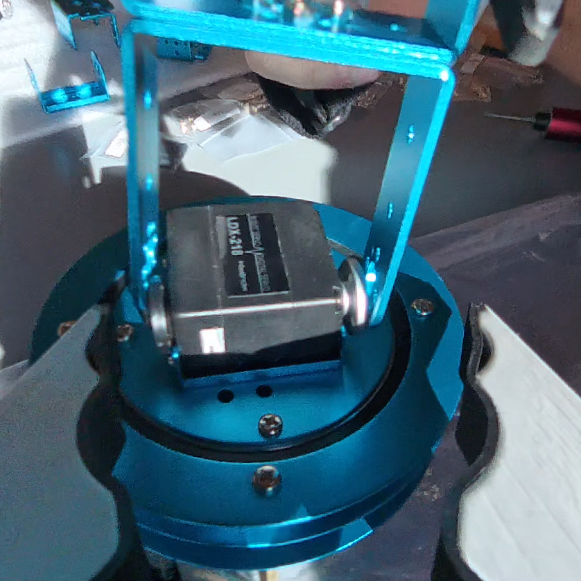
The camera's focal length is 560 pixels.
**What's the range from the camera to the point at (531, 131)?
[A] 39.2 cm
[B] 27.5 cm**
[A]

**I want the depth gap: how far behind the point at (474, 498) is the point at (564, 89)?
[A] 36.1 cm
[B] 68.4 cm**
[A]

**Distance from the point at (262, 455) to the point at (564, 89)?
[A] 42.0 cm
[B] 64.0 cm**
[A]

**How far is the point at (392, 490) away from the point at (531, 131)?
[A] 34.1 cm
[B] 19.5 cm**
[A]

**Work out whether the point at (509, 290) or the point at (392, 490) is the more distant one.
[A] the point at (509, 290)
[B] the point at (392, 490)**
[A]

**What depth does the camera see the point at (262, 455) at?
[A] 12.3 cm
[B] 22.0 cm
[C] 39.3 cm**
[A]

